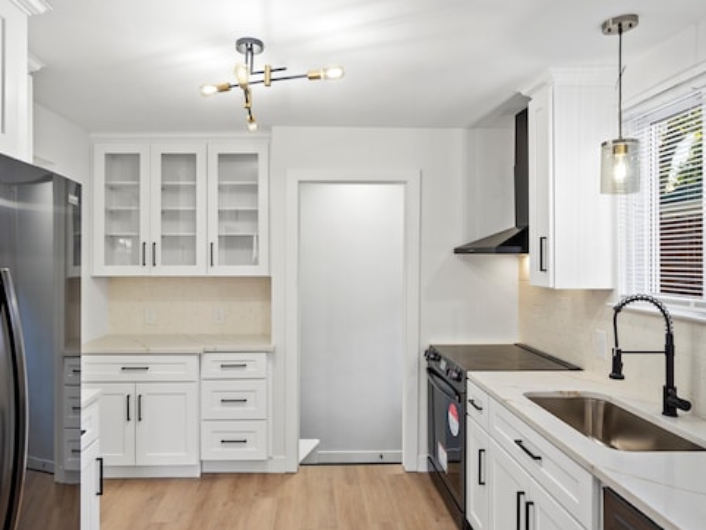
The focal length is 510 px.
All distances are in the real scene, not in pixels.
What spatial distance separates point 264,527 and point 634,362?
6.88 feet

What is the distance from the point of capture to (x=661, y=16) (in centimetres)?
206

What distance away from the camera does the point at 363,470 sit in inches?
145

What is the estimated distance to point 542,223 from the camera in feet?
8.96

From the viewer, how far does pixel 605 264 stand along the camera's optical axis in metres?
2.63

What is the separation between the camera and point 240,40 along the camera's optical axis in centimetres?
212

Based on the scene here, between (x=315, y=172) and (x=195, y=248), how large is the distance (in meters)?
1.07

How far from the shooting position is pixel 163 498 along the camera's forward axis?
125 inches

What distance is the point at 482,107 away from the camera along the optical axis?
3.21 m

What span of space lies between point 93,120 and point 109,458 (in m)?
2.28

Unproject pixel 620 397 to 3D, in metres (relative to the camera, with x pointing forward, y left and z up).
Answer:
(2.30, -1.15, -0.57)

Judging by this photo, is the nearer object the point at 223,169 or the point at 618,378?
the point at 618,378

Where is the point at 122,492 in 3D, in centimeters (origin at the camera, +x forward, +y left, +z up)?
(322, 148, -146)

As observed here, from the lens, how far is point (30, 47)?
2169 millimetres

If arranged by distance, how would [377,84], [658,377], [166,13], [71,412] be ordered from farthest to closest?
[377,84], [658,377], [166,13], [71,412]

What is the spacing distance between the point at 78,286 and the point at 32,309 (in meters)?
0.29

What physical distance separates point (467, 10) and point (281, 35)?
2.44ft

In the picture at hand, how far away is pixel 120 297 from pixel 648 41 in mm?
3753

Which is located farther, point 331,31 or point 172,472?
point 172,472

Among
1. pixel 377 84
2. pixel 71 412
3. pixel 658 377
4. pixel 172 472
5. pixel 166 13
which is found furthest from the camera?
pixel 172 472

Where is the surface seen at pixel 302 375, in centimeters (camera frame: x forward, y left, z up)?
(446, 45, -96)

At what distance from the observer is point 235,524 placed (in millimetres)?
2872

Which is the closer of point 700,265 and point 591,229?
point 700,265
